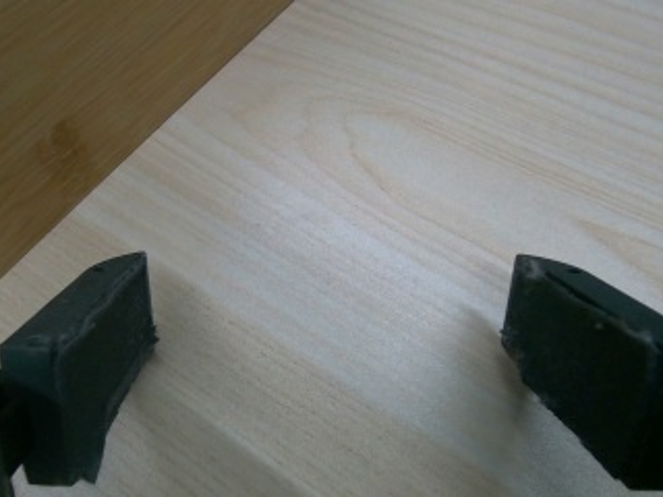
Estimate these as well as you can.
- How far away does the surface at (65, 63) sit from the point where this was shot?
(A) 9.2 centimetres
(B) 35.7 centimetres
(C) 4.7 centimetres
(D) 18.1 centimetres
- A
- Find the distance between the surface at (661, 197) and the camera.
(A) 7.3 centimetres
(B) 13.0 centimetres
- B
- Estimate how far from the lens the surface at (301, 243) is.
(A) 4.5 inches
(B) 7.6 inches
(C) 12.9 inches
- A
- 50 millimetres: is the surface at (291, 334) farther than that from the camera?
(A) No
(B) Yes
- B
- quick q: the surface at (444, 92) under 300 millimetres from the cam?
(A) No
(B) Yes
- B
